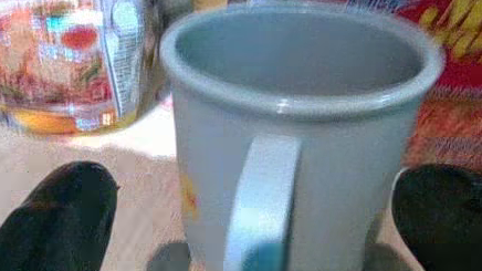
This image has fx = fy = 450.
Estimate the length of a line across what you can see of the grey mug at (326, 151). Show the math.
Real size ≈ 6.6 cm
Edges: (180, 172), (407, 140)
Size in the image = √((407 − 180)² + (172 − 140)²) = 229 px
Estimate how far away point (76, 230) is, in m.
0.076
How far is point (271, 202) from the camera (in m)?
0.100
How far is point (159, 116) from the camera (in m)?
0.252
